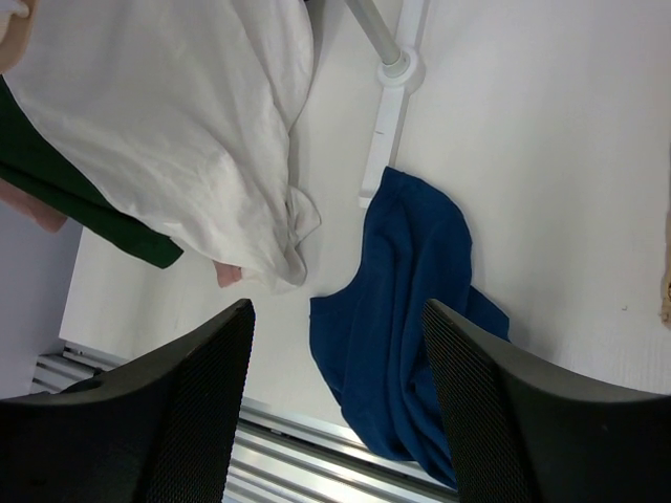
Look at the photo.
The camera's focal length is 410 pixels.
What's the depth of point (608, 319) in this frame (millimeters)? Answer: Close to 401 mm.
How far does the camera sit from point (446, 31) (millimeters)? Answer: Point (446, 31) sits about 522 mm away.
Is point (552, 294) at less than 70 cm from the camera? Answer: yes
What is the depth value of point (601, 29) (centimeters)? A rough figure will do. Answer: Maybe 45 cm.
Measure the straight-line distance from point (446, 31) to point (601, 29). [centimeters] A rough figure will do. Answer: Looks like 17 cm.
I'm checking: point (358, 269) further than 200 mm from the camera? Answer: yes
